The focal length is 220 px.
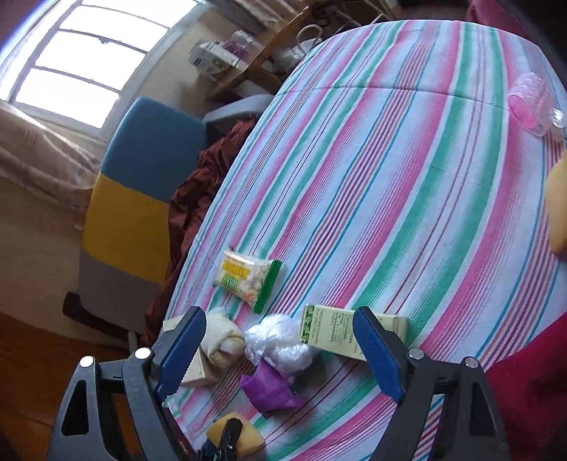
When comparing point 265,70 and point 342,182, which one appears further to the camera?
point 265,70

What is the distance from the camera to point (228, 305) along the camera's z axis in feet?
0.93

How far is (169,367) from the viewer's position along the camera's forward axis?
0.07 m

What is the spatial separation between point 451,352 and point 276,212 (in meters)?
0.23

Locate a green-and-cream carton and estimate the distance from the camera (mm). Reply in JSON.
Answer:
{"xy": [330, 332], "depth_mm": 135}

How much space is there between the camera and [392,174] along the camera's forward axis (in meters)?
0.17

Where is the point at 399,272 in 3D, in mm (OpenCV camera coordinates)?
(88, 19, 141)

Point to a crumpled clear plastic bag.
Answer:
[280,342]

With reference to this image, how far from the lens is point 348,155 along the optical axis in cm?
20.4

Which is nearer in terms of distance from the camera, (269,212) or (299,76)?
(269,212)

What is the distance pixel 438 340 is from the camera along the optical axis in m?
0.10

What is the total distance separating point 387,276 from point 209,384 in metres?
0.28

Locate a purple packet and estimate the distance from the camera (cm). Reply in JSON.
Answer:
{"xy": [269, 388], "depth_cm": 15.5}

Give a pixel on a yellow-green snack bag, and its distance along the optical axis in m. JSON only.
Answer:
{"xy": [248, 280], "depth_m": 0.233}

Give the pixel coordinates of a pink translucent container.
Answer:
(532, 103)

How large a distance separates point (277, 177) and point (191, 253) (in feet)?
0.79

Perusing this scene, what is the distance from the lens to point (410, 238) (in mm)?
142

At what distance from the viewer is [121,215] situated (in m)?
0.74

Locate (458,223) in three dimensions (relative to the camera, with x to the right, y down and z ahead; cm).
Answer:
(12.6, -1.7, 11.5)

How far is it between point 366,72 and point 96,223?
3.499ft

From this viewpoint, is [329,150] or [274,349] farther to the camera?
[329,150]

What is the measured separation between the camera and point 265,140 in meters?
0.33
